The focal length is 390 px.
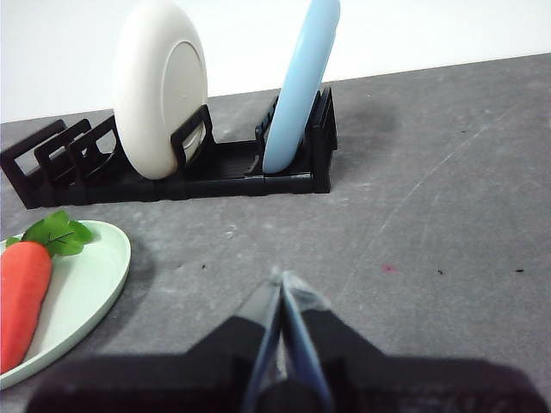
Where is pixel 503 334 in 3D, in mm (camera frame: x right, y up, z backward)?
(134, -79, -237)

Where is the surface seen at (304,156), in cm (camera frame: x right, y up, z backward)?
(2.3, 5.3, -41.3)

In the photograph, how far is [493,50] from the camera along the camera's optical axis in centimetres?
65.6

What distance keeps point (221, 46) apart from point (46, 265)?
524 millimetres

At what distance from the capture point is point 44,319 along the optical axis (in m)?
0.32

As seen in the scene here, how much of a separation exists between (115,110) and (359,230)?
0.25m

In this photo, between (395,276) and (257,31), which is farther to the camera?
(257,31)

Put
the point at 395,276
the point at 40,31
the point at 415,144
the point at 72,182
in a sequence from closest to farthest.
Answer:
the point at 395,276 → the point at 415,144 → the point at 72,182 → the point at 40,31

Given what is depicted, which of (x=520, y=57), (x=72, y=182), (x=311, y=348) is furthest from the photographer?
(x=520, y=57)

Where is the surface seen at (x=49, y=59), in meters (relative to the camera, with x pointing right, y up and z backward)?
(-0.481, 0.301, -0.803)

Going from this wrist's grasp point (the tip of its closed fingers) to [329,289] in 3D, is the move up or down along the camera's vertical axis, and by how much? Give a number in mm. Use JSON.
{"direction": "down", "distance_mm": 38}

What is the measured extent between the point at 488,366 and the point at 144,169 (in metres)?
0.41

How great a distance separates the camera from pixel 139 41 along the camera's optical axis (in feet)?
1.11

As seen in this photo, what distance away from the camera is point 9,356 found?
0.27m

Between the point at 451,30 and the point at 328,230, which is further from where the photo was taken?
the point at 451,30

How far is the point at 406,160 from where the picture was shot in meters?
0.43

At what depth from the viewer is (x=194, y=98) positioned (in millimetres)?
454

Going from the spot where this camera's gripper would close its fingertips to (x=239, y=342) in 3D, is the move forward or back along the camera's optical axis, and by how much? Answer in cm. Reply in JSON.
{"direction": "back", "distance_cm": 5.0}

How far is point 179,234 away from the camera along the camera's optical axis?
395 millimetres

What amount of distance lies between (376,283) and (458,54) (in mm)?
545

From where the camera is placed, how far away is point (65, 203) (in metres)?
0.50

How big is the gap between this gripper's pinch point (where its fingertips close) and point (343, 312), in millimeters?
154

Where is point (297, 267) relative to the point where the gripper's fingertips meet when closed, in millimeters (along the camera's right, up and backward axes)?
(13, -26, -189)

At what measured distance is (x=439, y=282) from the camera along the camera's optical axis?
0.28m

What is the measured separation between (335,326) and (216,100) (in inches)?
28.83

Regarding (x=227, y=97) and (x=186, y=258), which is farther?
(x=227, y=97)

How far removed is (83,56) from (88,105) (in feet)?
0.35
